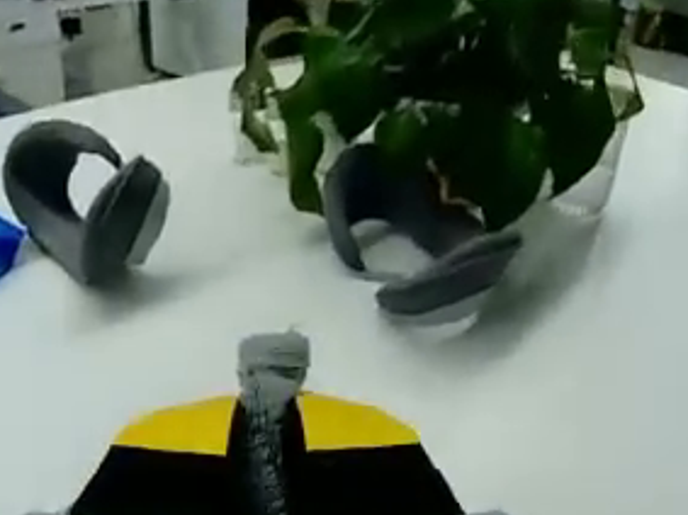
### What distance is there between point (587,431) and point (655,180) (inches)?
Approx. 18.9 in

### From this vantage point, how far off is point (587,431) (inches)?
Approx. 11.6 in

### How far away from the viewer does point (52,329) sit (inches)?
Approx. 13.1 in

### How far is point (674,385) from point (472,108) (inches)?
Approx. 10.5 in

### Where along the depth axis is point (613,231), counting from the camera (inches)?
Approx. 20.0 in

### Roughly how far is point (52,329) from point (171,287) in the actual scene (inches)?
Approx. 4.0 in

